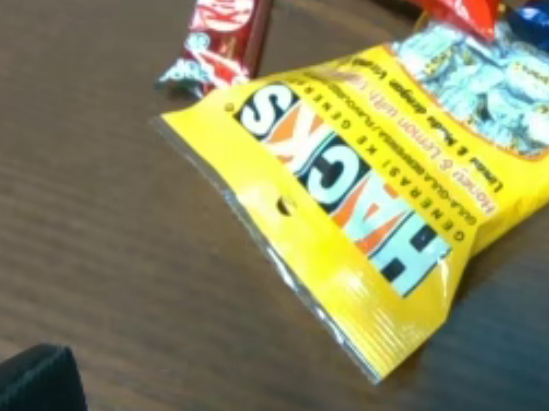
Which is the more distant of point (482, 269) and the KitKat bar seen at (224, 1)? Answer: KitKat bar seen at (224, 1)
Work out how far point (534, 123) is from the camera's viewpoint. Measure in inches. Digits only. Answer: 9.5
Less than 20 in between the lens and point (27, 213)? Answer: yes
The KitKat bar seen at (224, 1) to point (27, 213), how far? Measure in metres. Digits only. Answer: 0.108
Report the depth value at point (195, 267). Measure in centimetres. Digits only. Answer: 24.5
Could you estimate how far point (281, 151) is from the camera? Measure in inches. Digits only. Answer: 9.4
